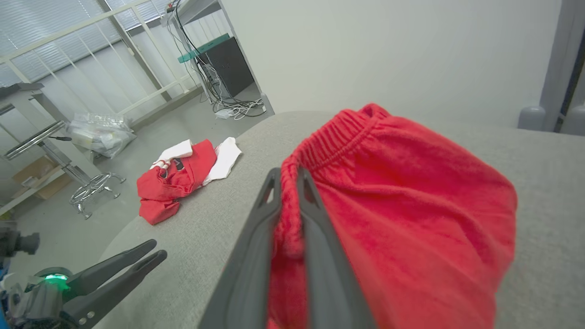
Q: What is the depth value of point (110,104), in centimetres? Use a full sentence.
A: The range from the camera to point (110,104) is 215.4 centimetres.
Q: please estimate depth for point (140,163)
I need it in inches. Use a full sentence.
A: The camera is separated from point (140,163) by 65.2 inches.
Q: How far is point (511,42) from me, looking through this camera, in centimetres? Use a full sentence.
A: The depth of point (511,42) is 39.2 centimetres.
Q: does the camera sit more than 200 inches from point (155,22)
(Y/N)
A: N
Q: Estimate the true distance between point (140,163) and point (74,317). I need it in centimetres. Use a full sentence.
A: In the real scene, point (140,163) and point (74,317) are separated by 178.1 centimetres, point to point.
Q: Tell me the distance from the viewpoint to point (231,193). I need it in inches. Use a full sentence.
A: The depth of point (231,193) is 13.3 inches.
